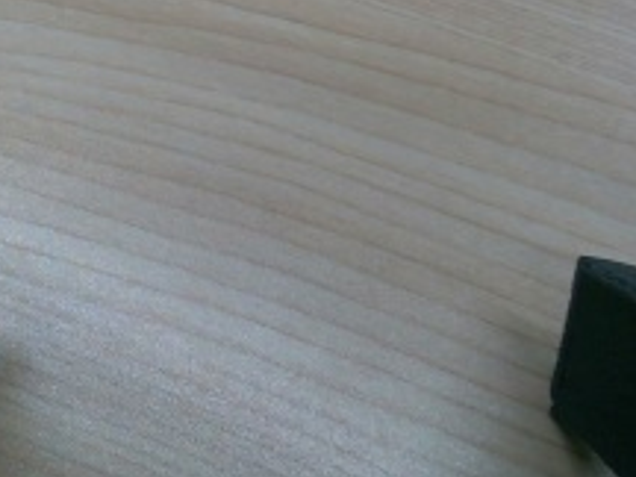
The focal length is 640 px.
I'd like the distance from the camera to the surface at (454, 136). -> I'd say 5.1 inches.
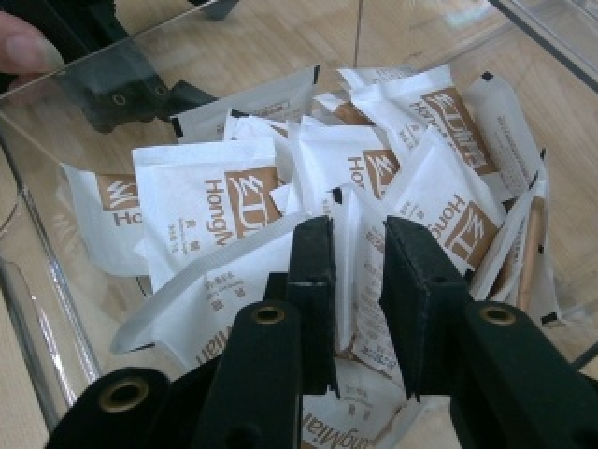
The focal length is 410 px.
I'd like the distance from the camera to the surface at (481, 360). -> I'd say 2.4 inches.
